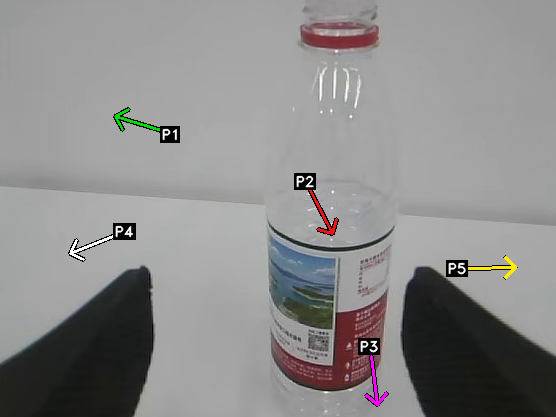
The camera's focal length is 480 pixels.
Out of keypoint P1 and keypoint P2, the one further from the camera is keypoint P1.
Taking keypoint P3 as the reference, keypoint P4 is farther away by 135 millimeters.
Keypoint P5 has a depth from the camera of 397 millimeters.
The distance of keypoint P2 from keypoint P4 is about 297 millimeters.
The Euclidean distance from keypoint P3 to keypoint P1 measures 367 millimeters.
